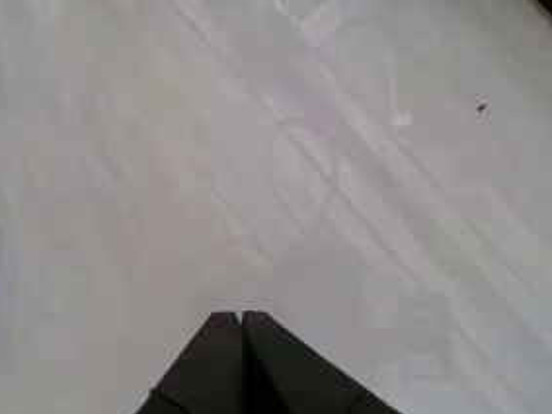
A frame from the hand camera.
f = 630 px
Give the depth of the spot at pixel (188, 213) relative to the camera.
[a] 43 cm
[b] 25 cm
[b]
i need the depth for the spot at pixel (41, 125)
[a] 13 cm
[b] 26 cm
[b]
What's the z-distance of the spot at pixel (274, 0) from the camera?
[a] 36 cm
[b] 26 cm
[b]
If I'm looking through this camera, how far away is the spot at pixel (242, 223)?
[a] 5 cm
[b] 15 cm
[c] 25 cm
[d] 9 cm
[c]
